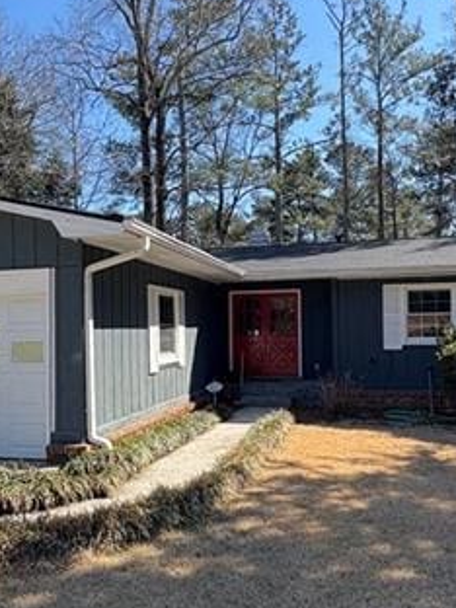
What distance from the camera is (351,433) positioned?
10284 mm

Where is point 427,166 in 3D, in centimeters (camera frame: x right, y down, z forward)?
(666, -459, 2377)

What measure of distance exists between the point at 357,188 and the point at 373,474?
1918 cm

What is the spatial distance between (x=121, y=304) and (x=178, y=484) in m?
3.01

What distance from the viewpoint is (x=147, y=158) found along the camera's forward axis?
779 inches

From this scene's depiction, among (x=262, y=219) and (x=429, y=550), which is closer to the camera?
(x=429, y=550)

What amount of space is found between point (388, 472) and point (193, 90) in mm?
15033

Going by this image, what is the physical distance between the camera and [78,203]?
20323 mm

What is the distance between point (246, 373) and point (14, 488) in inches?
318

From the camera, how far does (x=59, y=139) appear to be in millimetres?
19947

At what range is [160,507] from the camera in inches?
229

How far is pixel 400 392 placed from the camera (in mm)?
12317

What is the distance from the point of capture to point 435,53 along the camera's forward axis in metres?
22.3

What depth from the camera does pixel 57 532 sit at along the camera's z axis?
5.25 meters

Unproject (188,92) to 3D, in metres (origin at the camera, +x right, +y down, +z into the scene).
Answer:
(-1.16, -6.01, 20.10)

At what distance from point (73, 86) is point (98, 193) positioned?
305cm

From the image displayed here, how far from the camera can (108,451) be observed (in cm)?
752

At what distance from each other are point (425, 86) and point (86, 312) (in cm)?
1801

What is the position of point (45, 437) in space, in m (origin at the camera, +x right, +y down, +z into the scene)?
(-2.09, 1.52, 7.96)
